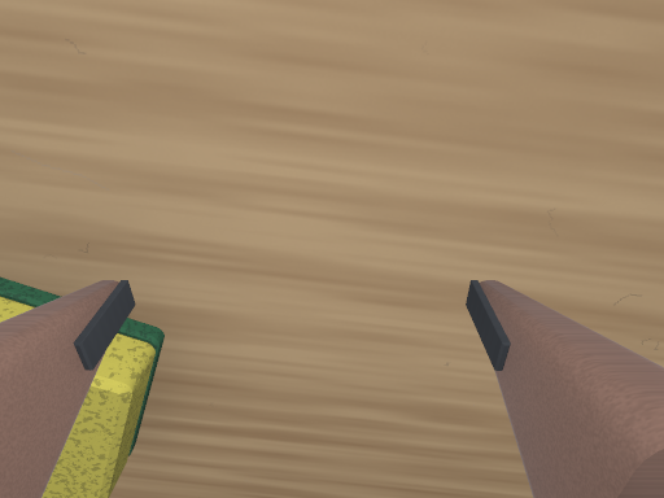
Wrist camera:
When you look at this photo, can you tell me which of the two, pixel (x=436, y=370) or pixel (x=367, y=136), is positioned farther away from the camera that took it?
Pixel (x=436, y=370).
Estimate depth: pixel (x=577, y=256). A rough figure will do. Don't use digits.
Eleven centimetres.
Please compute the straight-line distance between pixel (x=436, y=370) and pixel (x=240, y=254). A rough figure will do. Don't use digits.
Seven centimetres.
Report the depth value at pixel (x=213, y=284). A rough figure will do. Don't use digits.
Twelve centimetres.
